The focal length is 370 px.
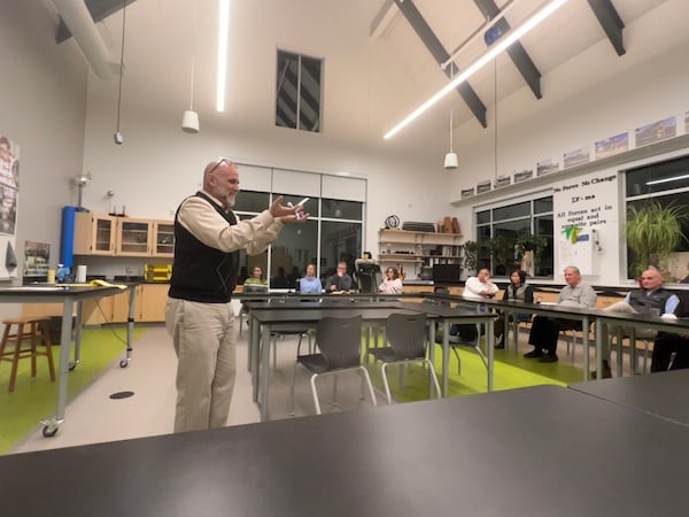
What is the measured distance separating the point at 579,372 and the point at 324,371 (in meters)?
3.06

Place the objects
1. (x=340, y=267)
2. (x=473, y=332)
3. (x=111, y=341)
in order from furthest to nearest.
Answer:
(x=340, y=267)
(x=111, y=341)
(x=473, y=332)

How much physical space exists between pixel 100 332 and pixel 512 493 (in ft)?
21.1

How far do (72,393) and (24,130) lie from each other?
3.25m

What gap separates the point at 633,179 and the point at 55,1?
7538 mm

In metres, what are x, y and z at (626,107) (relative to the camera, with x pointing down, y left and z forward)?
(-2.10, -3.92, 5.13)

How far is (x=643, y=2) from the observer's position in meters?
4.79

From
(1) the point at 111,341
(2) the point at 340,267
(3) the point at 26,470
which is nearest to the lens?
(3) the point at 26,470

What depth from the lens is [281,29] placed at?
20.9 feet

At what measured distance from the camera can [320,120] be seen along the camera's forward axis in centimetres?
756

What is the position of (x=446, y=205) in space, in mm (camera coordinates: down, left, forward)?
(-1276, -2429, 8812)

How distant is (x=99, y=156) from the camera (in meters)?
6.27

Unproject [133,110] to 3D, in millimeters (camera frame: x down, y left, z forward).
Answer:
(-2612, 3730, 6527)

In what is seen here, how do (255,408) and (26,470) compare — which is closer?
(26,470)

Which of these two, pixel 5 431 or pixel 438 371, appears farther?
pixel 438 371

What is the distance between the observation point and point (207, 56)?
20.4ft

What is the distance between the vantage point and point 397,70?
743 centimetres

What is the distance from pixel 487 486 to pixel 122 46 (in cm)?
738

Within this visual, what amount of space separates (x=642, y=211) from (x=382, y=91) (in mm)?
4958

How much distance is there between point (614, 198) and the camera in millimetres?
5336

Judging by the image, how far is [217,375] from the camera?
168 cm

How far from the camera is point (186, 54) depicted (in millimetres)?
6203

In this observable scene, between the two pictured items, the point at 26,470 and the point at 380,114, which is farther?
the point at 380,114
